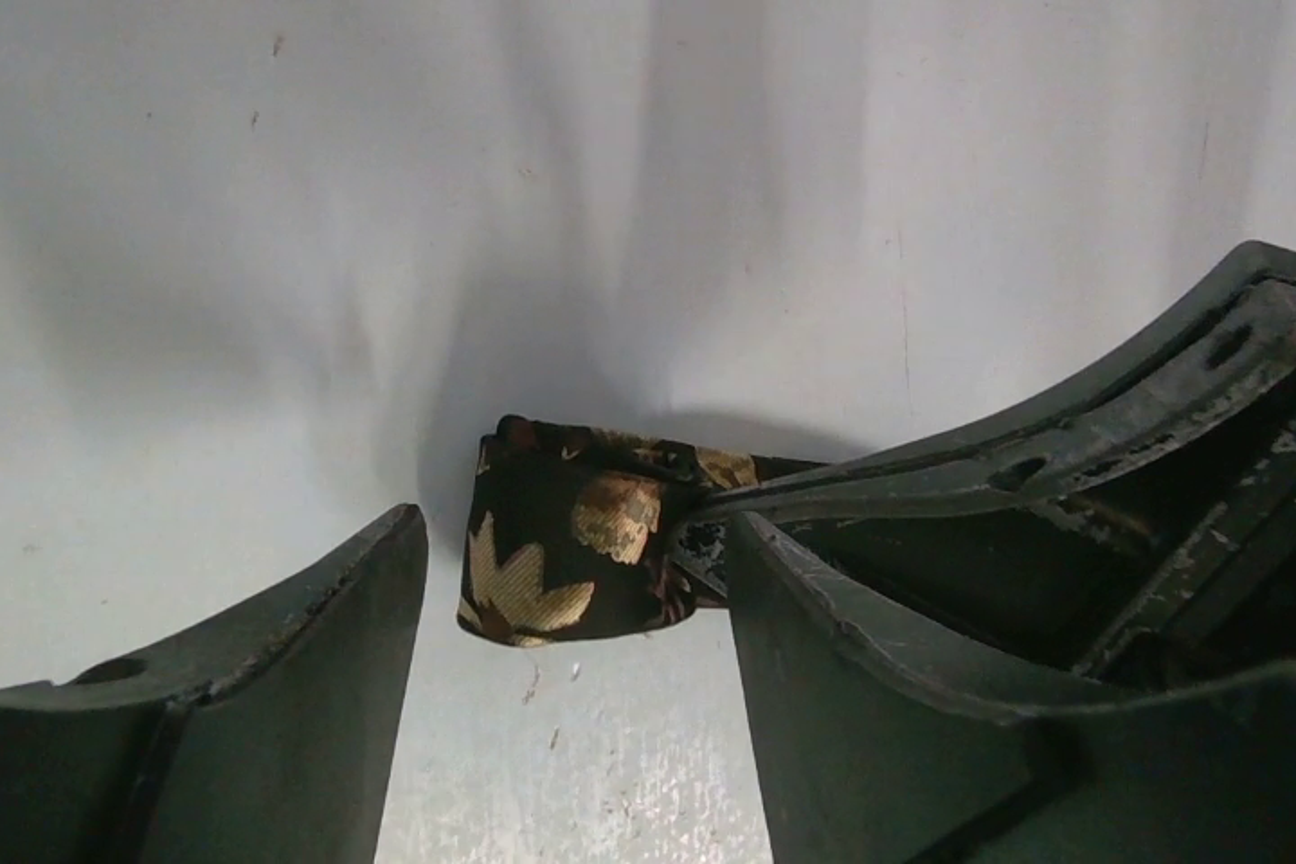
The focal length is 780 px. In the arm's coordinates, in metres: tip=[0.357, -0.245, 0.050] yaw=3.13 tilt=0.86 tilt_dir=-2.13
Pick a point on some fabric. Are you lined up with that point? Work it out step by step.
Fabric: pixel (589, 494)
Going straight down, the gripper lands at: (545, 513)
Error right in the picture ≈ 0.009 m
Error up in the picture ≈ 0.004 m
Picture right, in the arm's axes = (cos(yaw), sin(yaw)) = (cos(3.13), sin(3.13)) = (-1.000, 0.012)
Picture up, in the arm's axes = (-sin(yaw), cos(yaw)) = (-0.012, -1.000)
Move = error right × picture right + error up × picture up = 0.009 × (-1.000, 0.012) + 0.004 × (-0.012, -1.000) = (-0.009, -0.004) m
New position = tip + move = (0.357, -0.245) + (-0.009, -0.004) = (0.348, -0.249) m
Distance to move = √((-0.009)² + (-0.004)²) = 0.010 m
Lined up (within 0.02 m)? 0.010 < 0.02, so yes
